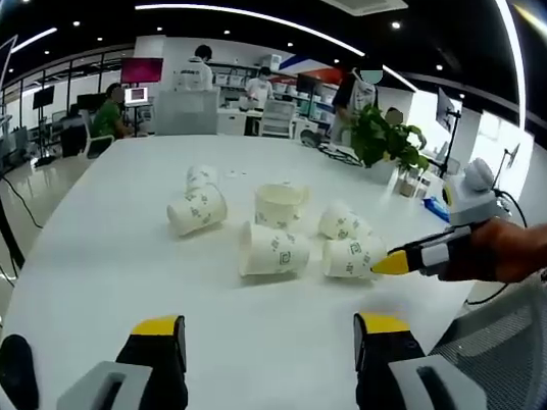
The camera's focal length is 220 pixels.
closer to camera: point (x=129, y=191) or point (x=97, y=312)?
point (x=97, y=312)
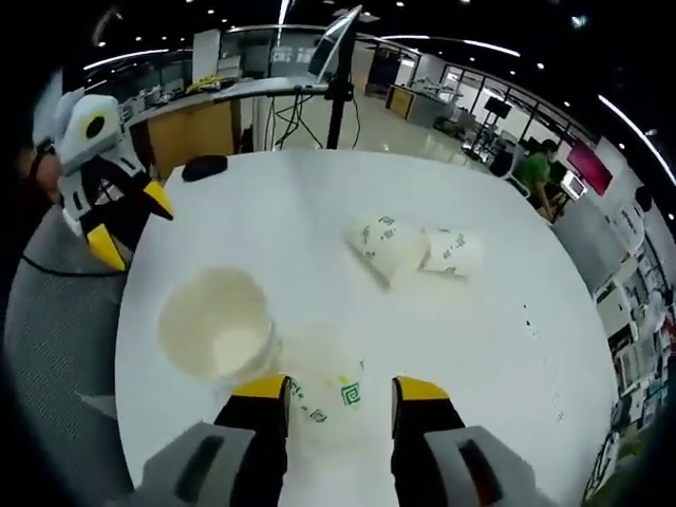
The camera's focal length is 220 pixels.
closer to camera: point (x=333, y=156) or point (x=444, y=252)?
point (x=444, y=252)
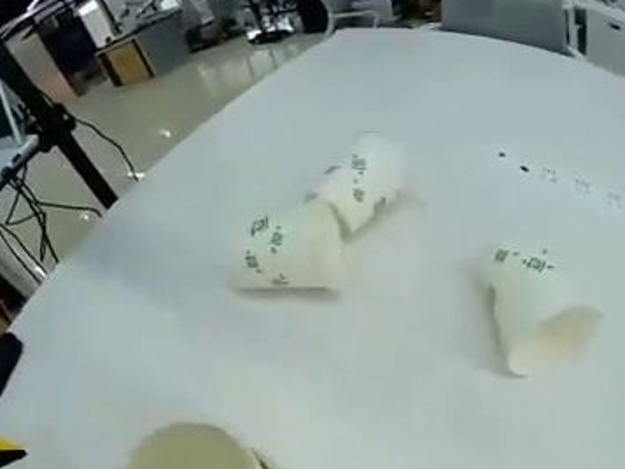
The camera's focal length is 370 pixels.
closer to camera: point (x=519, y=261) or point (x=154, y=317)?
point (x=519, y=261)
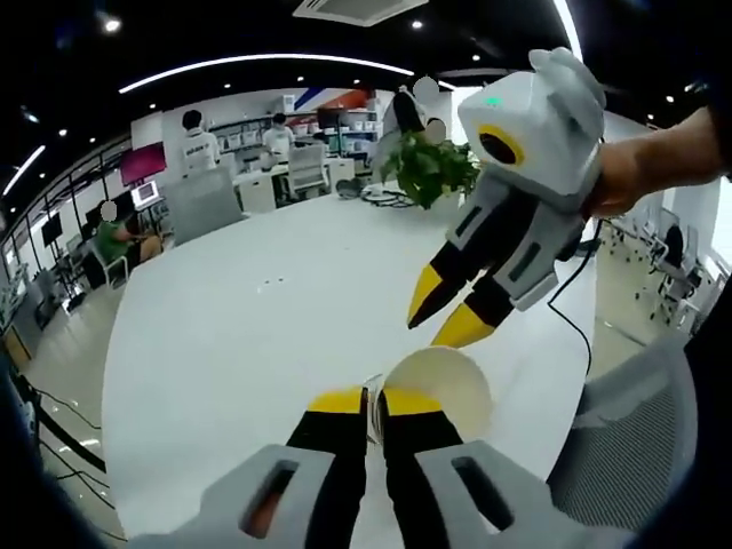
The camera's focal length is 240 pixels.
closer to camera: point (x=469, y=105) or point (x=215, y=285)?
point (x=469, y=105)
